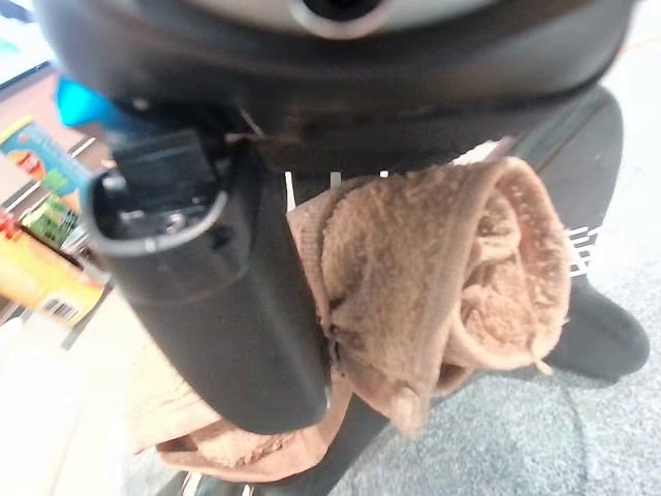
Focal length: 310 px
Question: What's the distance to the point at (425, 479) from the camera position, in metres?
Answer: 0.401

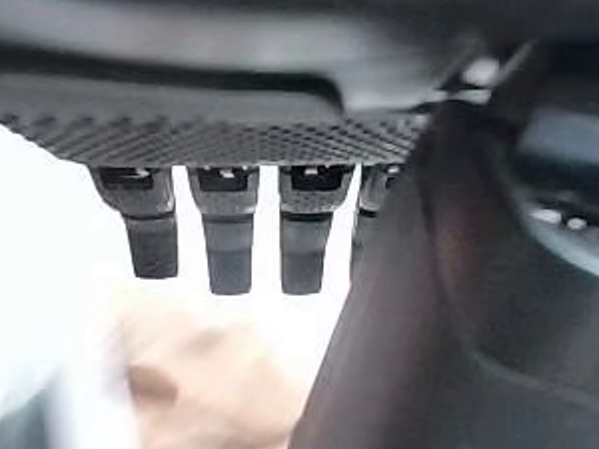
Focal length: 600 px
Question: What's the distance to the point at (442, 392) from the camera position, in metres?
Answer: 0.064

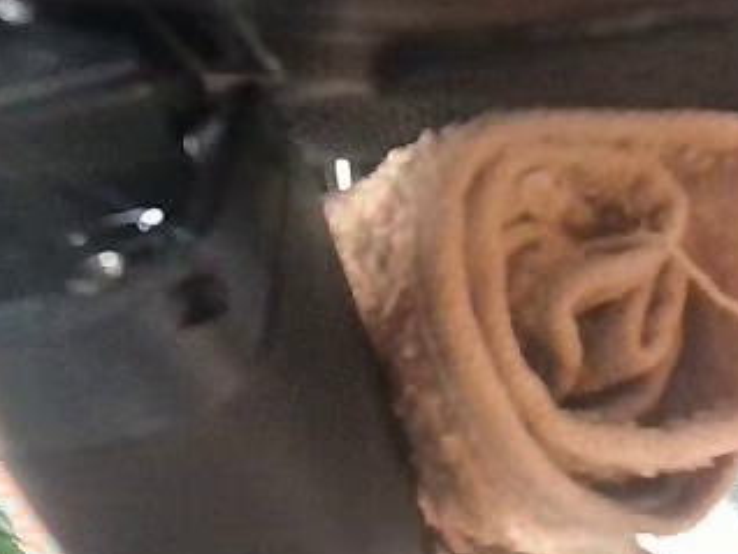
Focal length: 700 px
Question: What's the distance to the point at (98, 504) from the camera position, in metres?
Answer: 0.061

